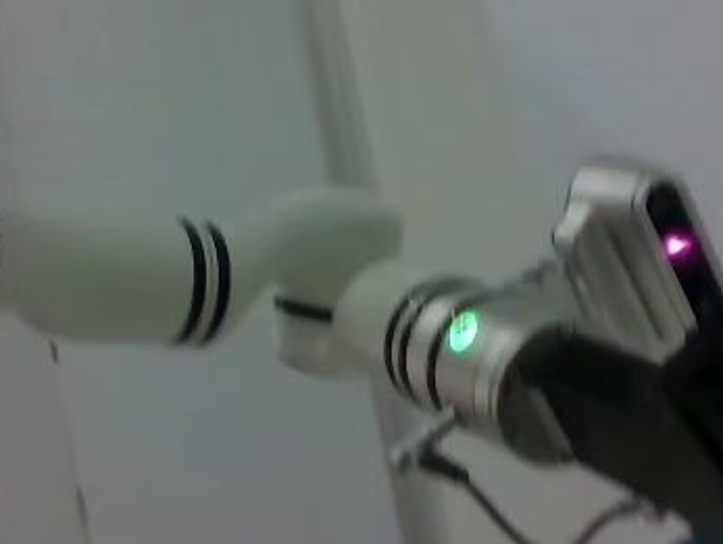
(1) Find the real distance, not the image one, between pixel (x=446, y=159) and pixel (x=263, y=411). [feet]
Solution: Around 1.3ft, point to point.
(2) Would you say pixel (x=21, y=442) sits under 2ft away from the camera? Answer yes or no.
Solution: no
(3) How distant is pixel (x=557, y=101) from pixel (x=128, y=505)? [feet]
Solution: 2.4ft or so.
(4) If I'm looking through this camera, how far away is pixel (x=128, y=505)? [feet]
Solution: Depth: 4.8ft.
